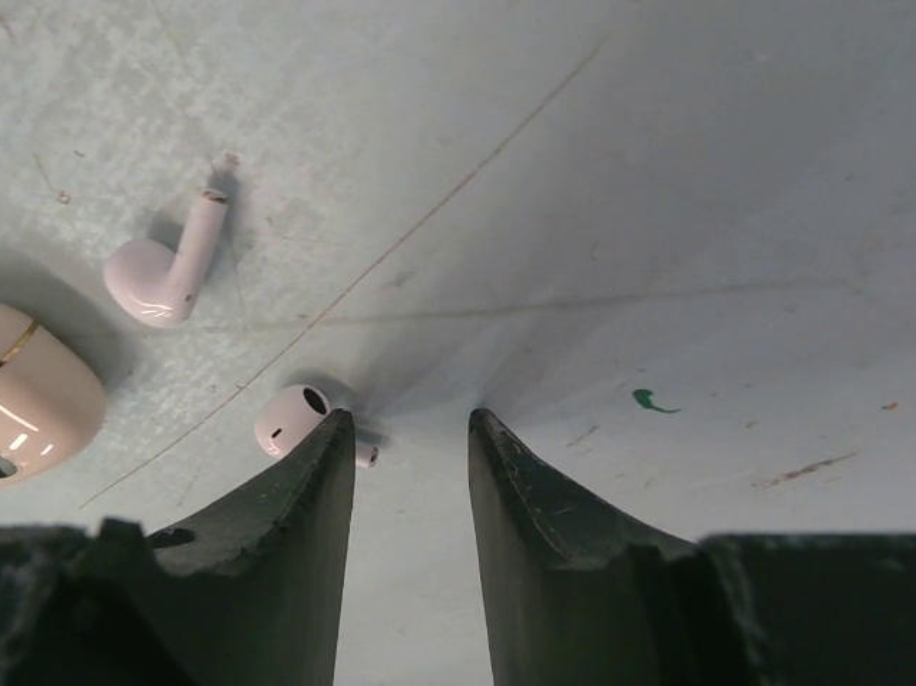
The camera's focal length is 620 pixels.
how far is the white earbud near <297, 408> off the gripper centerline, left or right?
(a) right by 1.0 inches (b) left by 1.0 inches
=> (b)
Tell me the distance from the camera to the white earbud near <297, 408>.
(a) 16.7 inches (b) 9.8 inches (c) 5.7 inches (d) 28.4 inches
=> (c)
